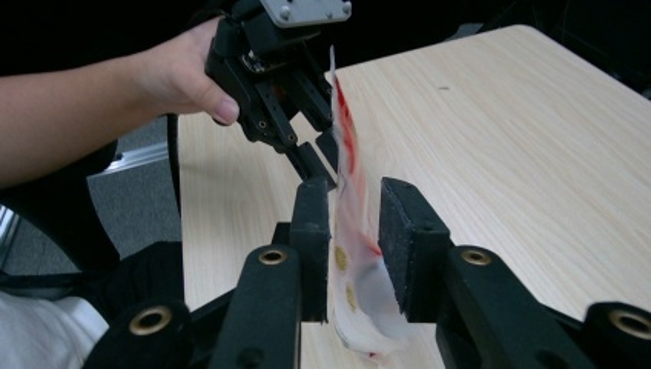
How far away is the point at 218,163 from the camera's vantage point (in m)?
0.42

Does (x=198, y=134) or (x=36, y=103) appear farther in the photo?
(x=198, y=134)

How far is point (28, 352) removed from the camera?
268mm

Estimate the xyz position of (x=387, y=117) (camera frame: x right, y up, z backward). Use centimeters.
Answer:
(8.4, 8.9, -44.7)

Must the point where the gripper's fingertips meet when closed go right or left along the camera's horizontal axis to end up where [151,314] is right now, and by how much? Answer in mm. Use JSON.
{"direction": "left", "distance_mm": 40}

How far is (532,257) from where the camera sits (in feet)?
1.01

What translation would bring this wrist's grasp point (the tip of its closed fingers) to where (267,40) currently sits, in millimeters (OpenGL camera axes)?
(-44, 95, -94)

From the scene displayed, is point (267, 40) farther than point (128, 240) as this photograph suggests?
No

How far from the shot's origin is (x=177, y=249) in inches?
17.79

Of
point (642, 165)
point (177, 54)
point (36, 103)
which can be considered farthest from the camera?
point (642, 165)

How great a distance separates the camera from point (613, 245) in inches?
12.20

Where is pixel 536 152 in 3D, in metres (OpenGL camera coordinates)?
(0.246, 0.036, -0.386)

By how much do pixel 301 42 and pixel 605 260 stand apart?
1.078ft

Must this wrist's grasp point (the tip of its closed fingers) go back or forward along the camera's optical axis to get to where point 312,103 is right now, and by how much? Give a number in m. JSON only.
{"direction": "forward", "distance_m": 0.141}

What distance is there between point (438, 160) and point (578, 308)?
7.55 inches

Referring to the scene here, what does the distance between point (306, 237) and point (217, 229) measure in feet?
1.01

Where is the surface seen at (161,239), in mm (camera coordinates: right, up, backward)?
(-529, -178, -1077)

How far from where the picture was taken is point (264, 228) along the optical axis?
355 mm

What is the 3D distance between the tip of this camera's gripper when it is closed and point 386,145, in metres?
0.32

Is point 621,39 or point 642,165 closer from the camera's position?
point 642,165

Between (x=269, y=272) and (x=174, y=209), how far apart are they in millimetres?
1187

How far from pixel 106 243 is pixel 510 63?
656mm

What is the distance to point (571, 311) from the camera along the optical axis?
277 millimetres

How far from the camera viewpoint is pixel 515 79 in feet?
1.56

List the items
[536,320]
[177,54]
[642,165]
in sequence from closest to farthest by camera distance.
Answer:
1. [536,320]
2. [177,54]
3. [642,165]

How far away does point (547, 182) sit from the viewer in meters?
0.36

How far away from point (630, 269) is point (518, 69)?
31.1 cm
